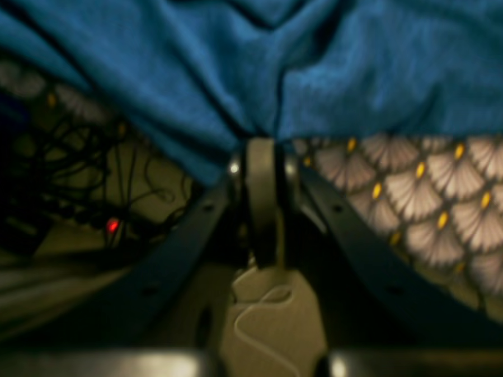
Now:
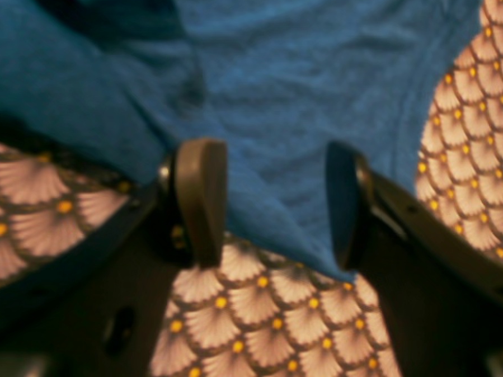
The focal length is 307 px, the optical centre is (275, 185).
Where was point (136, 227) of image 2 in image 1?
on the gripper
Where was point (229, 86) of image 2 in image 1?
out of view
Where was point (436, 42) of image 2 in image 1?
out of view
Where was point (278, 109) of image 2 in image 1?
out of view
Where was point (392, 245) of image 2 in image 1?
on the gripper
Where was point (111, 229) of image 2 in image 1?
on the gripper
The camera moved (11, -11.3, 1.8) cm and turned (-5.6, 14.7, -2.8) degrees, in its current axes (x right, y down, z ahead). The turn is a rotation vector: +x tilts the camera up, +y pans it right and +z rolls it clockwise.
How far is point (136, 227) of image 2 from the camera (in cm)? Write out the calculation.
In image 1: it moves with the camera, so can't triangulate
Depth ≈ 7.3 cm
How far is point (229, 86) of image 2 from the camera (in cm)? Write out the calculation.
In image 1: out of view, so can't triangulate
Depth ≈ 17.7 cm
